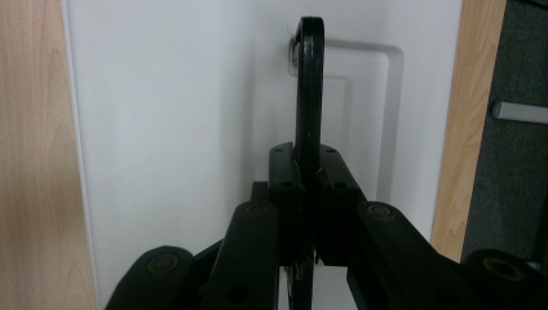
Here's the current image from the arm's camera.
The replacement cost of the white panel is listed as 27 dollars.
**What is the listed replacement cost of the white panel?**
27 dollars

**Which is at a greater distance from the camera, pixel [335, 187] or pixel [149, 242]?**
Pixel [149, 242]

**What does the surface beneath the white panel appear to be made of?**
Wood or wood-effect laminate

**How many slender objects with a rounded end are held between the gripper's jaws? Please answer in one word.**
One

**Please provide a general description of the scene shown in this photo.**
A black gripper holds a slender black object with a rounded end above a large, smooth white panel. The panel rests on a surface with a light wood grain. A dark floor and a pale grey rod-like item are visible at the right.

